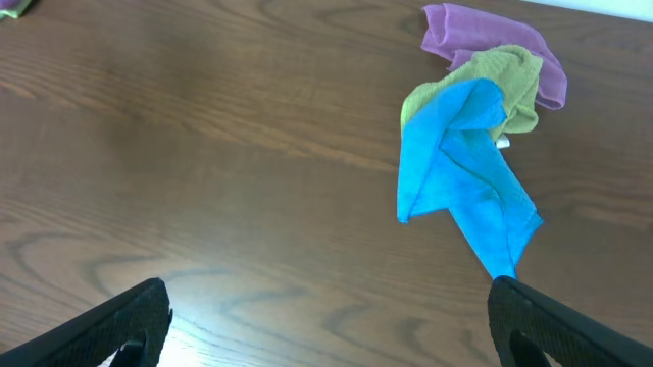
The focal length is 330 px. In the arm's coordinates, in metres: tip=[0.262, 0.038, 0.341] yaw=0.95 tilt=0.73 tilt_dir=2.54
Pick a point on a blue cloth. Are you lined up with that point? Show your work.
Blue cloth: at (456, 177)
Going straight down, the gripper lands at: (328, 288)
Error right in the image: about 0.164 m
Error up in the image: about 0.138 m
Image right, in the arm's axes = (cos(yaw), sin(yaw)) = (cos(0.95), sin(0.95)) = (0.582, 0.813)
Image up, in the arm's axes = (-sin(yaw), cos(yaw)) = (-0.813, 0.582)
Move = error right * image right + error up * image up = 0.164 * (0.582, 0.813) + 0.138 * (-0.813, 0.582) = (-0.017, 0.214) m
Goal = tip + move = (0.262, 0.038) + (-0.017, 0.214) = (0.245, 0.252) m
Length of the move = sqrt((-0.017)^2 + 0.214^2) = 0.215 m
Lined up (within 0.02 m)? 0.215 >= 0.02, so no
